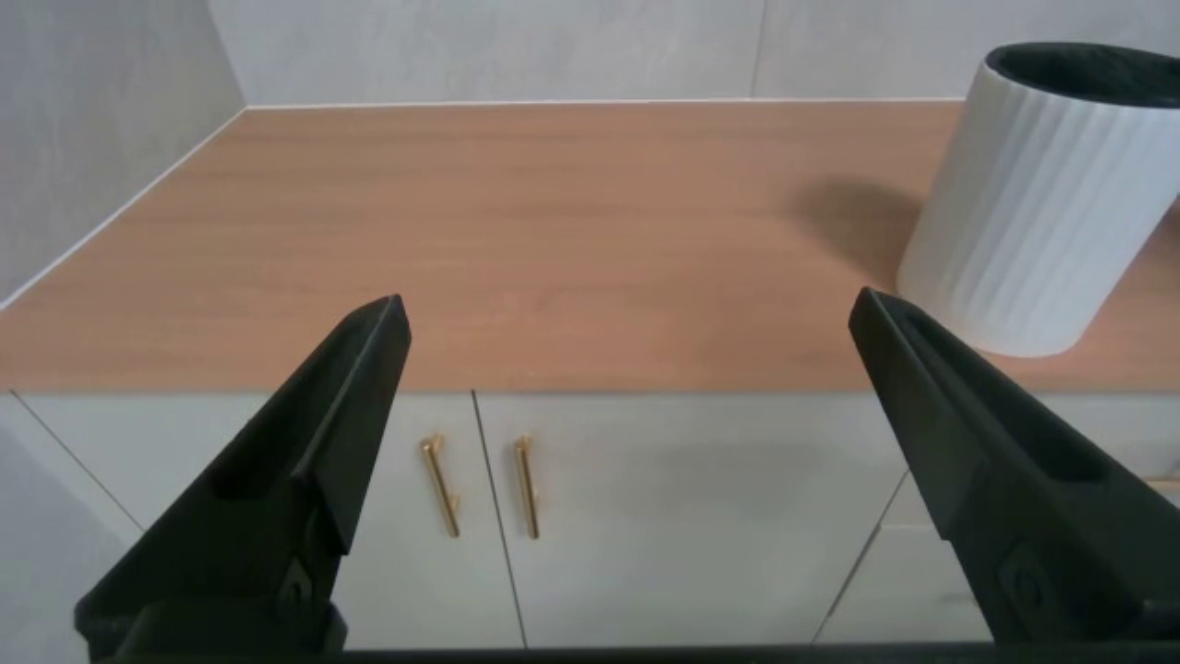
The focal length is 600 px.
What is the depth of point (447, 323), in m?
0.519
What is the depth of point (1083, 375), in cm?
46.8
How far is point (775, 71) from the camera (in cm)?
89.4
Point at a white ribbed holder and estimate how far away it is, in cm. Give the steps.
Location: (1059, 174)
Opposite edges: (990, 348), (1090, 102)
Span in the image = sqrt((1090 - 990)^2 + (348 - 102)^2) = 266 px
Real span ≈ 18.7 cm
Depth = focal length * real span / span in the image = 600 * 18.7 / 266 = 42.2 cm
